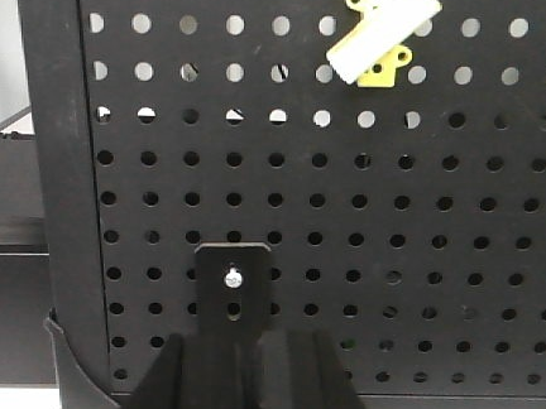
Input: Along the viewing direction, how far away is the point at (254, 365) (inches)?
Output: 3.9 in
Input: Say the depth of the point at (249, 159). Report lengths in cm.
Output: 23.0 cm
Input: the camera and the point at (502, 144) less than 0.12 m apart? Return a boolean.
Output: false
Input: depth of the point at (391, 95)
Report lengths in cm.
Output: 22.3 cm
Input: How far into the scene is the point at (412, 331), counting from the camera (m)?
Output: 0.258 m
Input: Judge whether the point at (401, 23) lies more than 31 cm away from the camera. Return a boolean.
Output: false
